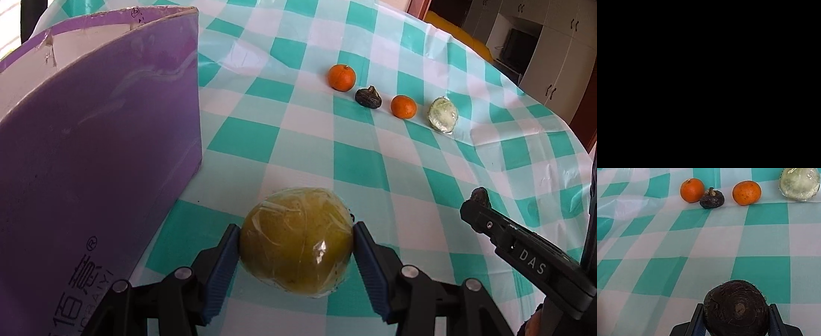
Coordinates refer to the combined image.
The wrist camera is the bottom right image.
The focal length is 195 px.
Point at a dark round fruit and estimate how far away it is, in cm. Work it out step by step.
Pixel: (737, 319)
Endpoints: (703, 315), (769, 313)
Apparent span = √((769 - 703)² + (315 - 313)²) = 66 px
Real span ≈ 3.9 cm
Depth = focal length × real span / apparent span = 195 × 3.9 / 66 = 11.5 cm
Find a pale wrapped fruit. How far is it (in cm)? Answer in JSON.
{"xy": [799, 185], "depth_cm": 24.8}
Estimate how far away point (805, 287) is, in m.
0.163
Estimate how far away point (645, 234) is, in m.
0.285
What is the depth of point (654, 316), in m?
0.170
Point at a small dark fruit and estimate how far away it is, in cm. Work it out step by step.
Pixel: (712, 199)
Endpoints: (705, 209), (720, 191)
Apparent span = √((720 - 705)² + (209 - 191)²) = 23 px
Real span ≈ 3.6 cm
Depth = focal length × real span / apparent span = 195 × 3.6 / 23 = 30.5 cm
